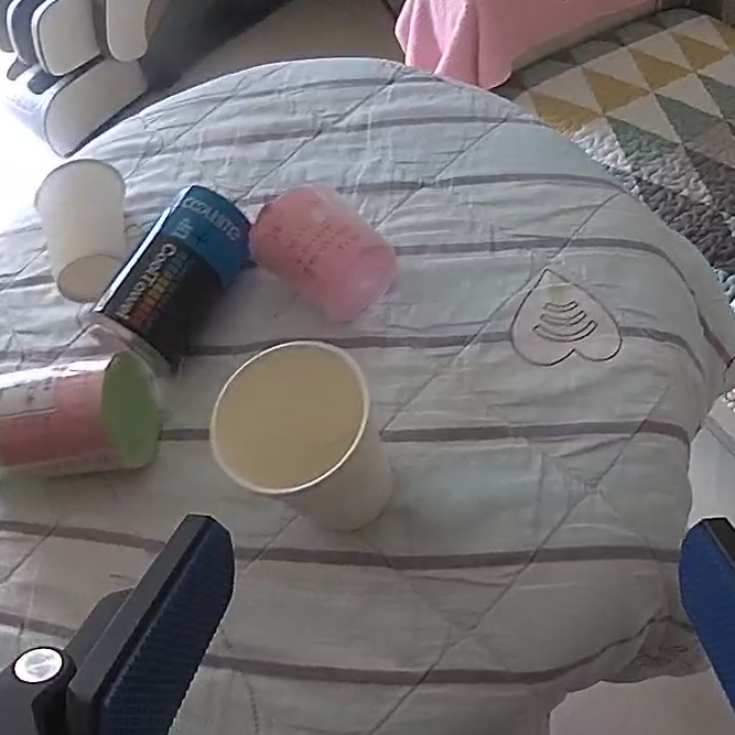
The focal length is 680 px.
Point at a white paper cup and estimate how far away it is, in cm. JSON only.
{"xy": [82, 194], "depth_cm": 42.4}
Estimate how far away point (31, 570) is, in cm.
34.1
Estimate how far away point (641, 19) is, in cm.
111.0
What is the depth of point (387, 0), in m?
1.778
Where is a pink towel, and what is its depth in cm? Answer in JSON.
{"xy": [493, 0], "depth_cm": 90.3}
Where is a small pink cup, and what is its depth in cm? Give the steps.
Location: (309, 235)
Endpoints: (266, 205), (382, 292)
Apparent size = √((382 − 266)² + (292 − 205)²) = 145 px
Real size ≈ 8.7 cm
Depth = focal length × real size ÷ apparent size = 680 × 8.7 ÷ 145 = 40.8 cm
